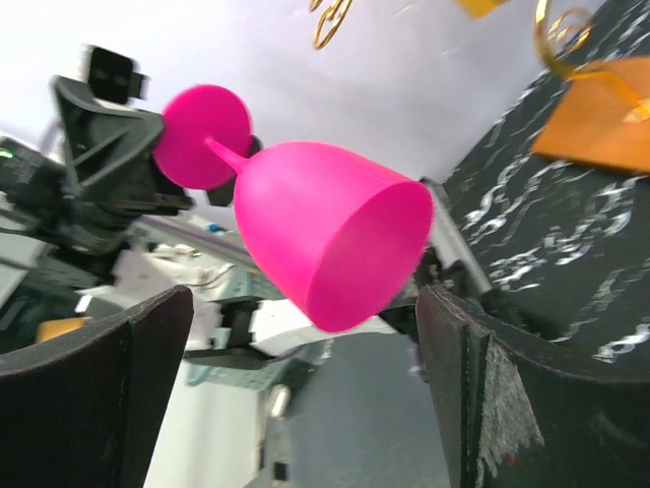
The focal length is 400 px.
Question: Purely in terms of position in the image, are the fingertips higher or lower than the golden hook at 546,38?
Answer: Lower

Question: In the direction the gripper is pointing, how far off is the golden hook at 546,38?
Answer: 264 millimeters

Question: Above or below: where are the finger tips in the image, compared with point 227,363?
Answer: Above

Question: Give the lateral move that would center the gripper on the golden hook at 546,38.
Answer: Right 200 millimeters

